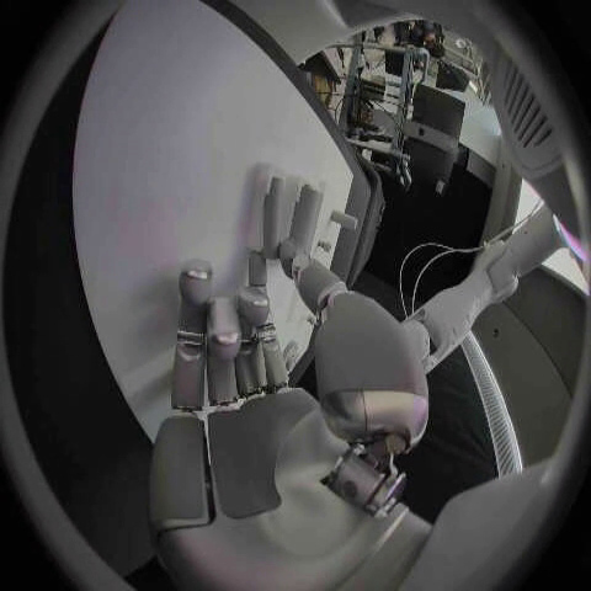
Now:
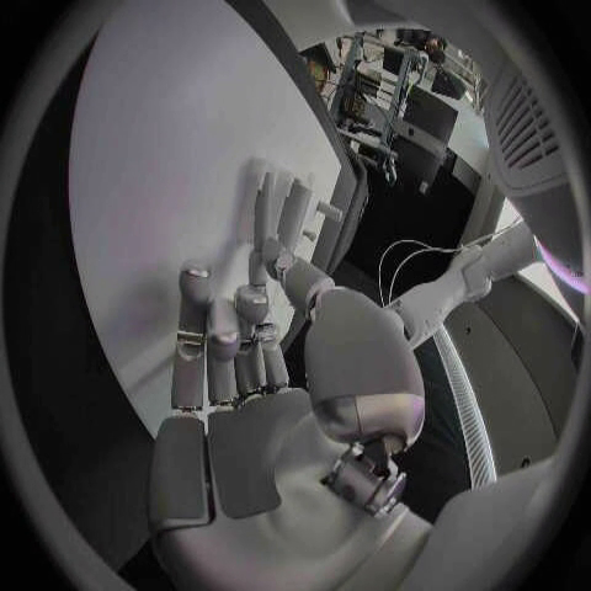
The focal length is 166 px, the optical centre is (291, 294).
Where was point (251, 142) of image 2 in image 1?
[253, 151]
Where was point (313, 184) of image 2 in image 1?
[324, 190]
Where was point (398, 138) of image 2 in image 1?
[408, 140]
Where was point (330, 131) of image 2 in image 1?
[337, 137]
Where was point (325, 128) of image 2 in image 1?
[332, 134]
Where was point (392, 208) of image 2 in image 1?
[409, 213]
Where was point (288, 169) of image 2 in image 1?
[297, 175]
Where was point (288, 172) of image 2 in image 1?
[297, 178]
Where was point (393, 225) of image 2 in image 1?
[411, 231]
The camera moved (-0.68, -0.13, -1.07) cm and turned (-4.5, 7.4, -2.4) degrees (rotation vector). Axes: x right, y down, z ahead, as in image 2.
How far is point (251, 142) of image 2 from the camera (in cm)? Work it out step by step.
Same point in image 1: (253, 151)
Lens distortion: too large to triangulate
Estimated depth ≈ 10.0 cm
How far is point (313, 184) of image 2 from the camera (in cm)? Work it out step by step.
Same point in image 1: (324, 190)
Lens distortion: too large to triangulate
Estimated depth ≈ 22.0 cm
